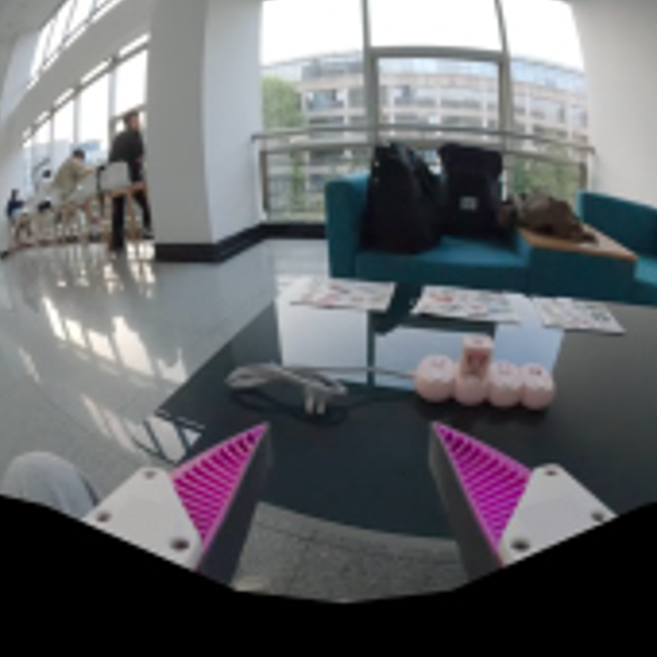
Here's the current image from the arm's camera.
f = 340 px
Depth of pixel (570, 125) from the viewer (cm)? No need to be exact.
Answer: 205 centimetres
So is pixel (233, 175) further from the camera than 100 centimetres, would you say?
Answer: Yes
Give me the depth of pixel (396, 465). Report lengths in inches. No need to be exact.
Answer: 14 inches
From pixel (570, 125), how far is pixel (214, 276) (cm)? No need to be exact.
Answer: 342 centimetres
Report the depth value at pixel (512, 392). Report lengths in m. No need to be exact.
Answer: 0.39 metres
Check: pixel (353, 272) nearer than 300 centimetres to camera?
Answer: Yes
